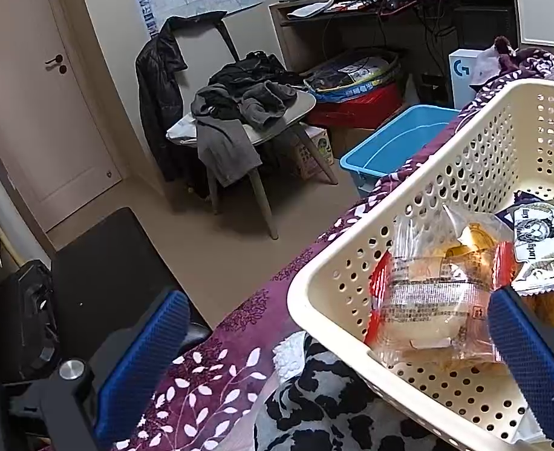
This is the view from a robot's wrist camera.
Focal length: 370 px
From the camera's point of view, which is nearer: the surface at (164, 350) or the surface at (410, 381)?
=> surface at (164, 350)
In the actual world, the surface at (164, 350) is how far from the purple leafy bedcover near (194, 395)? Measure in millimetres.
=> 447
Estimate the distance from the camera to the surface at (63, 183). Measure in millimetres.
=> 2376
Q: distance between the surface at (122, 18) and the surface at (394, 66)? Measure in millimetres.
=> 1377
